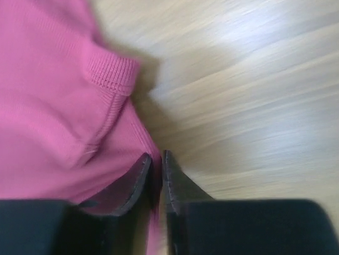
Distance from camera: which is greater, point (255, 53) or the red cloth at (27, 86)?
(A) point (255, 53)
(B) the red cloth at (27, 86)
(B)
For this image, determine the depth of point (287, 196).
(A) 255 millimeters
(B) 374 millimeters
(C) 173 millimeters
(C)
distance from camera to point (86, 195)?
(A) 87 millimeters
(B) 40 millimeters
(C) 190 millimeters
(C)
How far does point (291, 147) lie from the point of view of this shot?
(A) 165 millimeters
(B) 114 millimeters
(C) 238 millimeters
(A)
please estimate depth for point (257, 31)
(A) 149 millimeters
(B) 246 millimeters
(A)
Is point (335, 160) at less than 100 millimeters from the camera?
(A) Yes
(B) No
(B)
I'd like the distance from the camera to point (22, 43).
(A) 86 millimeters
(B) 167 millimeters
(B)
